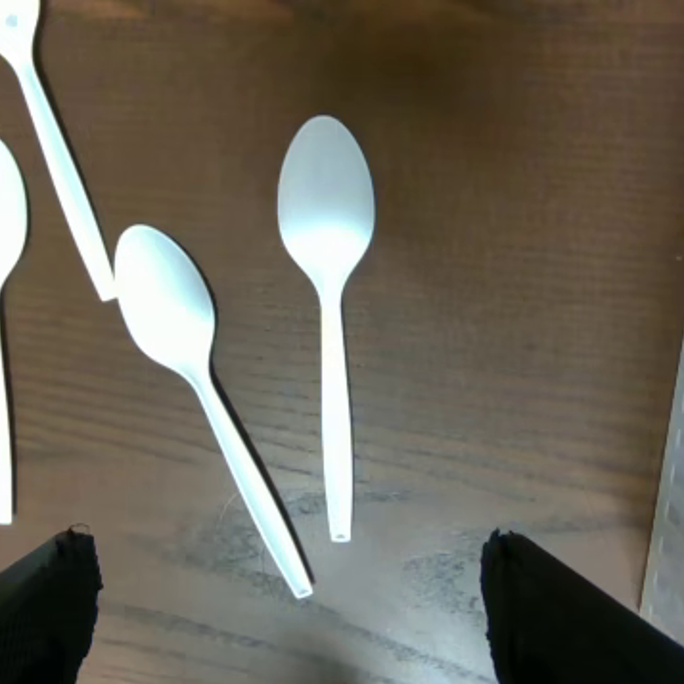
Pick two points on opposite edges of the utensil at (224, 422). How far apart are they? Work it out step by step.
True size ~ 16.9 cm
Endpoints: (129, 231), (309, 592)
Size in the image = sqrt((309 - 129)**2 + (592 - 231)**2) = 403 px
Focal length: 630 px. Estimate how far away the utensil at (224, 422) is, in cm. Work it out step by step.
Distance = focal length * true size / size in the image = 630 * 16.9 / 403 = 26.4 cm
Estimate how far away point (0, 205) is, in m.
0.261
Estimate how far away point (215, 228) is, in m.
0.251
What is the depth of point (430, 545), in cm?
25.4
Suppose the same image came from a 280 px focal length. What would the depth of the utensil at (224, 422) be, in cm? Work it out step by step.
Distance = focal length * true size / size in the image = 280 * 16.9 / 403 = 11.7 cm
